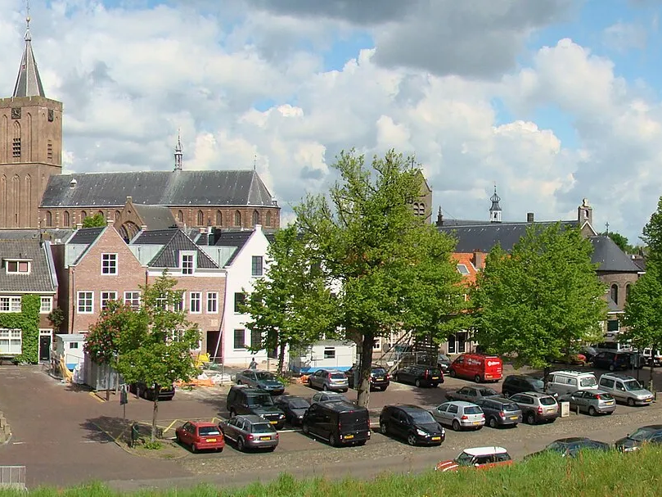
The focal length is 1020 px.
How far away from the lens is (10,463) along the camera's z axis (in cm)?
2964

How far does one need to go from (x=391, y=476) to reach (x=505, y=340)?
78.2ft

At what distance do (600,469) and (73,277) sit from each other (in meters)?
40.5

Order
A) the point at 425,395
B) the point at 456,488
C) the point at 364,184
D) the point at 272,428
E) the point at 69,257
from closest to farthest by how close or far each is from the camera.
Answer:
the point at 456,488, the point at 272,428, the point at 364,184, the point at 425,395, the point at 69,257

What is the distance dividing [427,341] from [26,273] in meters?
23.2

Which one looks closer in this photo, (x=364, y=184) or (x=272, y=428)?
(x=272, y=428)

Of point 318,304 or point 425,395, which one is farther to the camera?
point 425,395

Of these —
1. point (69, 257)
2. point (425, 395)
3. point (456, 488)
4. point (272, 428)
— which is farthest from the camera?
point (69, 257)

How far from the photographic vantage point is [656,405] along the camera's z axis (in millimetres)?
44599

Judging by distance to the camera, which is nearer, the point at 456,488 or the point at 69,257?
the point at 456,488

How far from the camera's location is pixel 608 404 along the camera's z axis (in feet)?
136

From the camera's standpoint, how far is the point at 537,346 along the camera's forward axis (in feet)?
138

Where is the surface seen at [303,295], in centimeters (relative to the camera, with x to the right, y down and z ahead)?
(-107, 176, 3900)

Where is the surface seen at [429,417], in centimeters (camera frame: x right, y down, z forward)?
(313, 555, 3474)

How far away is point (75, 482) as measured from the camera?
86.0 feet

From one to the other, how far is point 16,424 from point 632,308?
92.9ft

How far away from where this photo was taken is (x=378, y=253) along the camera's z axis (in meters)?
38.6

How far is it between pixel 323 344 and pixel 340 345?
1.39 metres

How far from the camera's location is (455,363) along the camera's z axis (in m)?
54.3

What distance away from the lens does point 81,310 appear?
180 ft

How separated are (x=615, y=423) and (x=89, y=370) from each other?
880 inches

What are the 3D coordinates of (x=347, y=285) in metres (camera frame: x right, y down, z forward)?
(0.54, 1.38, 38.92)

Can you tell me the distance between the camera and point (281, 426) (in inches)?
1452
